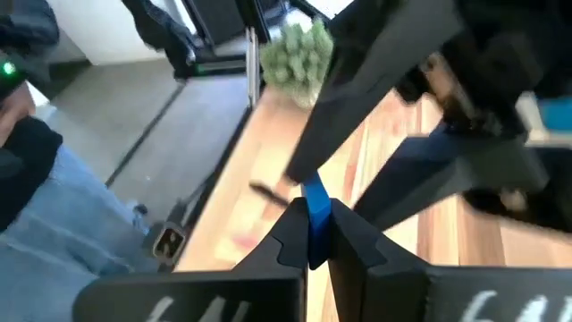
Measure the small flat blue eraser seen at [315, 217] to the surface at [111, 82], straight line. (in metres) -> 3.506
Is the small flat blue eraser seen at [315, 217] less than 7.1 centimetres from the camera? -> no
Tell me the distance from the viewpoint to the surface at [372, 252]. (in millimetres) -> 67
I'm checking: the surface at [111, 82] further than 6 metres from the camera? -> no
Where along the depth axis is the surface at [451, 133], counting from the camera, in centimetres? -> 12.7
